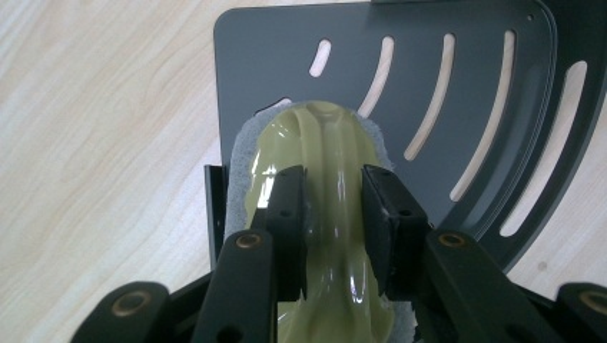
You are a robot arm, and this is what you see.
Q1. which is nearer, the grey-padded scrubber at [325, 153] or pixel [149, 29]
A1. The grey-padded scrubber at [325, 153].

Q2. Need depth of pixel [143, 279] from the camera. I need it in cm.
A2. Approximately 19.6 centimeters.

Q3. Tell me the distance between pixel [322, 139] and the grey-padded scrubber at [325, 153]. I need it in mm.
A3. Approximately 5 millimeters.

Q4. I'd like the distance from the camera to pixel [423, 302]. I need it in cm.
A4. Approximately 7.5 centimeters.

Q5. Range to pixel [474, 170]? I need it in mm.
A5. Approximately 202 millimeters.

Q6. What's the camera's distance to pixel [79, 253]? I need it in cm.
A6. Approximately 19.4 centimeters.

